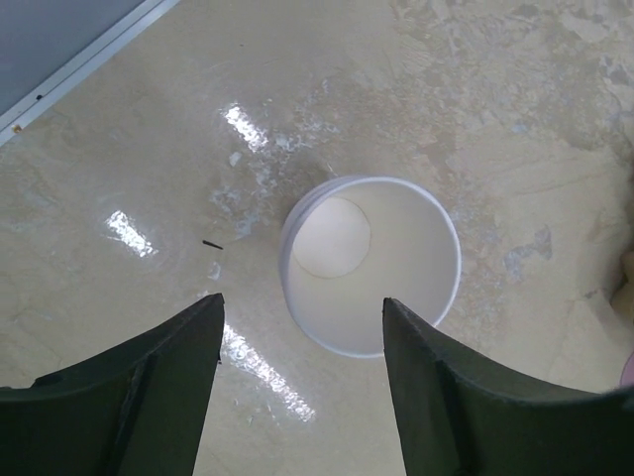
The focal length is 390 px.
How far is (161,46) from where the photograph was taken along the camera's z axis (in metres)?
0.28

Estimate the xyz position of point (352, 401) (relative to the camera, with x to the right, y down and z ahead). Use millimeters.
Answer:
(26, 147, 355)

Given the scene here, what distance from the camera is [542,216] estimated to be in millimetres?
364

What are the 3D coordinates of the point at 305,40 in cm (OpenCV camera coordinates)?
(-1.4, -15.6, 29.9)

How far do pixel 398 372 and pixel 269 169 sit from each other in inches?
8.80

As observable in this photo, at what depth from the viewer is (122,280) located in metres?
0.30

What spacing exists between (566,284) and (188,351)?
1.285ft

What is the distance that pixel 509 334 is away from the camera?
377mm

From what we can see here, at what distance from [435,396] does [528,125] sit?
0.34 m

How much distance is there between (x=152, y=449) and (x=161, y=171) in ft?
0.81

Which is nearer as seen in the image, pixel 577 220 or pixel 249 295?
pixel 249 295

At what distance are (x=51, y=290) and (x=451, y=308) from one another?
1.098 ft

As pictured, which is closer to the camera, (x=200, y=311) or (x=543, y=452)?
(x=543, y=452)

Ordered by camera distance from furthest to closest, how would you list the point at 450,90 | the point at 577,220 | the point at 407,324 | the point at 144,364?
1. the point at 577,220
2. the point at 450,90
3. the point at 407,324
4. the point at 144,364

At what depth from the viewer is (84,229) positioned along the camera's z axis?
0.945 feet

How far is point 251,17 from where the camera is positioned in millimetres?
289

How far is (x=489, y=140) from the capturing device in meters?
0.34

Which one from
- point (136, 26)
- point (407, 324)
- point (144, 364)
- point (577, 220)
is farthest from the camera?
point (577, 220)

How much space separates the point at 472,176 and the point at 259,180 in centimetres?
18.8

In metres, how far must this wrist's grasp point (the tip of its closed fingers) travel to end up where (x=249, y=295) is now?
0.18

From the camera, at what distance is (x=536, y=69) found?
1.117 feet

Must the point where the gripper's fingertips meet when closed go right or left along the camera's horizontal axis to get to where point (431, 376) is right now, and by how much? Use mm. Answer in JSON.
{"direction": "right", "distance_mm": 32}

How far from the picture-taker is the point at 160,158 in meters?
0.29

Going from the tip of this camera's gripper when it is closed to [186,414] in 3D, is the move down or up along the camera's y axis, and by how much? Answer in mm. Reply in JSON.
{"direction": "down", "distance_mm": 23}

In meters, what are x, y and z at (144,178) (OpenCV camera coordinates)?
(-0.136, -0.047, 0.291)

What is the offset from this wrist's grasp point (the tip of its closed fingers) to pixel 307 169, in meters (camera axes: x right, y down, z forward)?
(-0.005, -0.083, 0.166)

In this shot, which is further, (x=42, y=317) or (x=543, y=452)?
(x=42, y=317)
